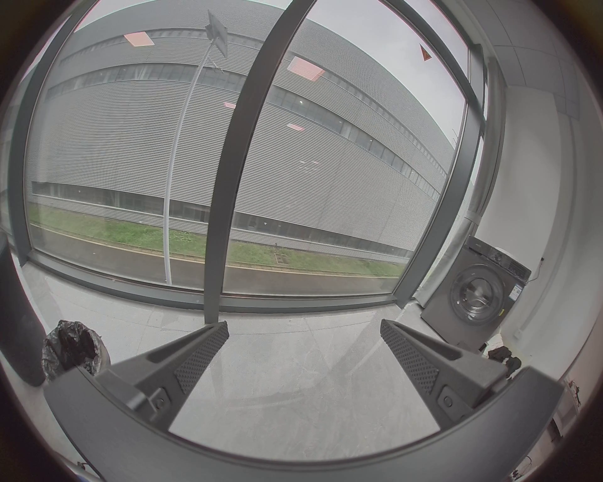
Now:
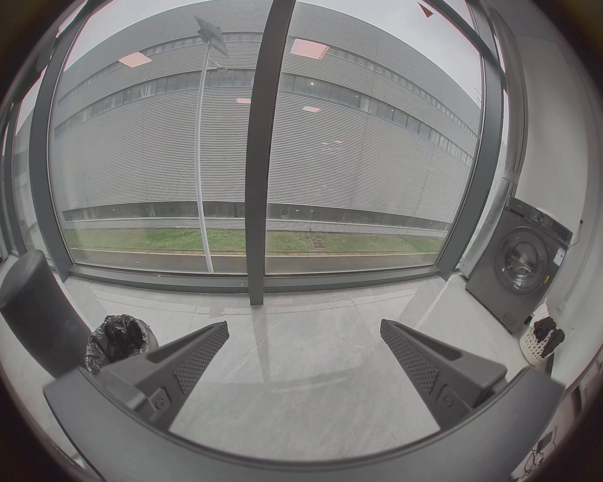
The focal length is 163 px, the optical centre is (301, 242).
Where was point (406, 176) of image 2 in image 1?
[376, 204]
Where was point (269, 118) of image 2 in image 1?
[251, 129]
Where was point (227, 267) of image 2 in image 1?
[185, 276]
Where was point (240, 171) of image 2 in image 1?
[212, 175]
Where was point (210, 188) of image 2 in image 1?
[179, 187]
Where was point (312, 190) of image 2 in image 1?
[282, 206]
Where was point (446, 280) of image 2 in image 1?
[402, 308]
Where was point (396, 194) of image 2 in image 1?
[363, 220]
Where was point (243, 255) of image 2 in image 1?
[203, 263]
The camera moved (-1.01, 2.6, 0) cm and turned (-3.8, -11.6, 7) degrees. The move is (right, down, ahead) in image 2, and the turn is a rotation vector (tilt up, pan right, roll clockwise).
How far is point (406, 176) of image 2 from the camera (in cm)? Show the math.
Match in image 1: (376, 204)
Lens distortion: too large to triangulate
Depth by eye ≈ 73.8 cm
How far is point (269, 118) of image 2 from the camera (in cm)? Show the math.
Match in image 1: (251, 129)
Lens distortion: too large to triangulate
Depth by eye ≈ 39.3 cm
